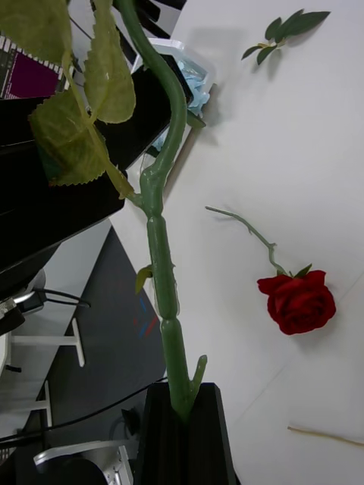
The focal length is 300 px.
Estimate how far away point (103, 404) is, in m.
2.432
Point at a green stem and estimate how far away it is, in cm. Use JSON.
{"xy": [271, 246], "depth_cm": 48.1}
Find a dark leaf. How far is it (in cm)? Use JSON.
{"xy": [271, 31], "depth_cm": 56.3}
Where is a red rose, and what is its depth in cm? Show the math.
Position in the image: (309, 301)
Edges: (268, 309), (330, 293)
Span in the image = sqrt((330 - 268)**2 + (309 - 293)**2) = 64 px
Real span ~ 7.9 cm
Depth = focal length * real span / span in the image = 300 * 7.9 / 64 = 37.0 cm
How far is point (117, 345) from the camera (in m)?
2.412
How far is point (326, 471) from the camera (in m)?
0.356
